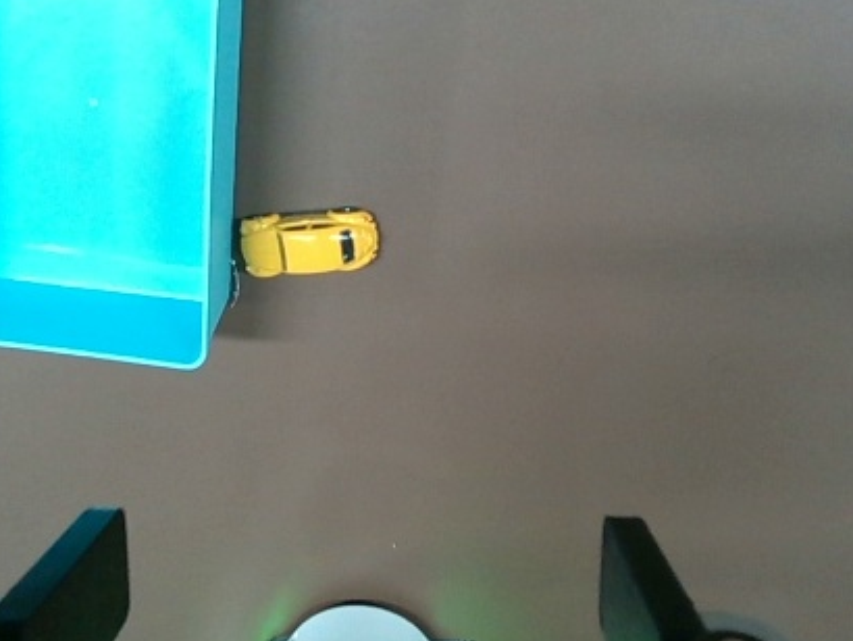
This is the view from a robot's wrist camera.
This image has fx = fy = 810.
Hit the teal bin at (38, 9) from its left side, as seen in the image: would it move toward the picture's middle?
yes
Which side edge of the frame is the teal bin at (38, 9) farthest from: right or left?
right
